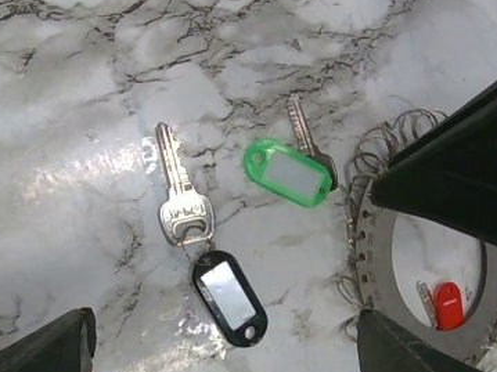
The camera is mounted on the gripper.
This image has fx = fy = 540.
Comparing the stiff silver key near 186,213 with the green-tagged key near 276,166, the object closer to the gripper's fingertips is the stiff silver key.
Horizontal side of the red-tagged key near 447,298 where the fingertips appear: left
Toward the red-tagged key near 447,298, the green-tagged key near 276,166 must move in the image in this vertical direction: down.
